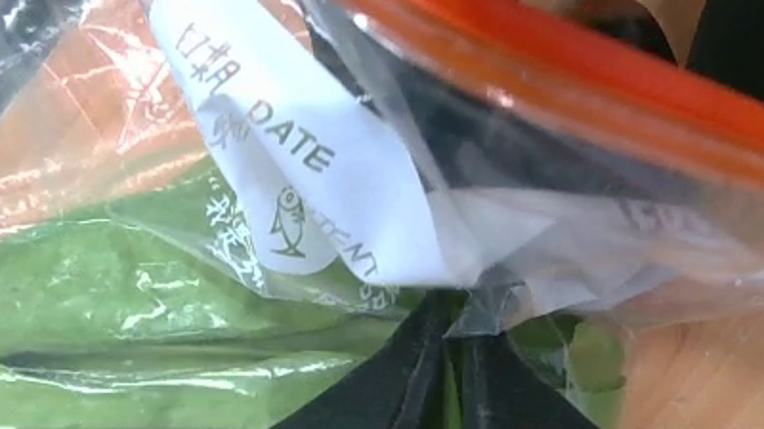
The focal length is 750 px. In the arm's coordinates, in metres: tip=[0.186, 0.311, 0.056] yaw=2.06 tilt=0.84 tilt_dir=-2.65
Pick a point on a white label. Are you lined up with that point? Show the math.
White label: at (323, 178)
Going straight down, the gripper lands at: (465, 287)
Gap right in the picture ≈ -0.013 m
Gap up in the picture ≈ 0.026 m
Picture right, in the arm's axes = (cos(yaw), sin(yaw)) = (cos(2.06), sin(2.06)) = (-0.470, 0.883)
Picture up, in the arm's axes = (-sin(yaw), cos(yaw)) = (-0.883, -0.470)
Move = gap right * picture right + gap up * picture up = -0.013 * (-0.470, 0.883) + 0.026 * (-0.883, -0.470) = (-0.017, -0.024) m
New position = tip + move = (0.186, 0.311) + (-0.017, -0.024) = (0.169, 0.287) m
Distance to move = sqrt((-0.017)^2 + (-0.024)^2) = 0.029 m
Lined up (within 0.02 m)? 0.029 >= 0.02, so no
